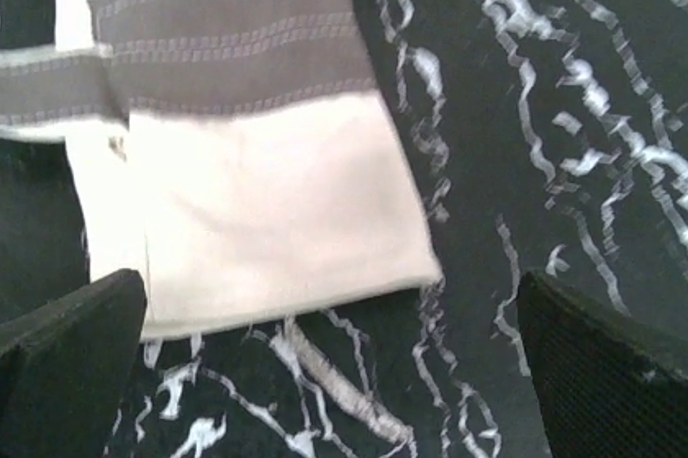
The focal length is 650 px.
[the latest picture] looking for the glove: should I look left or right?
left

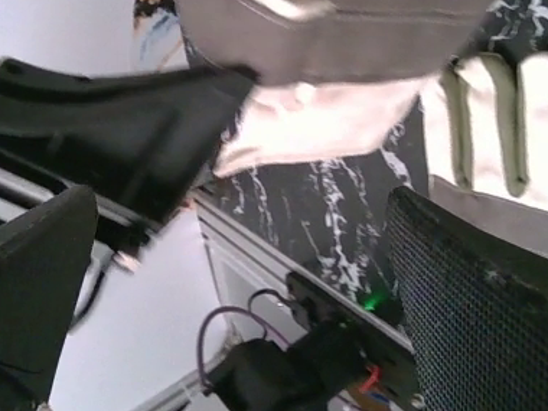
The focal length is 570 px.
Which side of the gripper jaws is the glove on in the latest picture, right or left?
right

